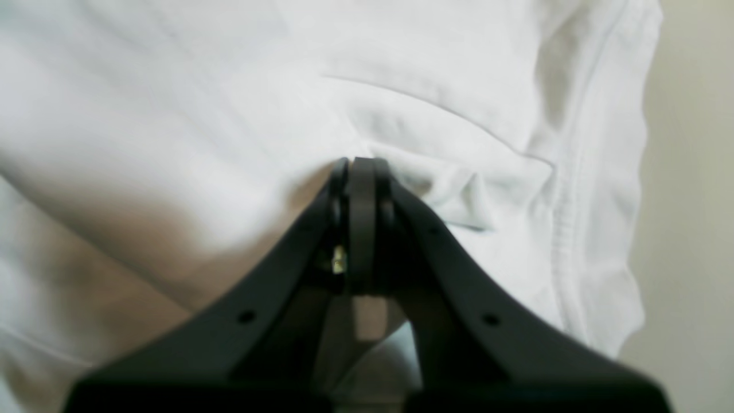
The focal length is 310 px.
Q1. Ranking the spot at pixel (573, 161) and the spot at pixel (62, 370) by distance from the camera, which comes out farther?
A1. the spot at pixel (573, 161)

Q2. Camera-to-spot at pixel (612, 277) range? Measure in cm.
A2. 13.0 centimeters

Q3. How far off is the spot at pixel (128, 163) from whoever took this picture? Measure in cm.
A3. 10.0 centimeters

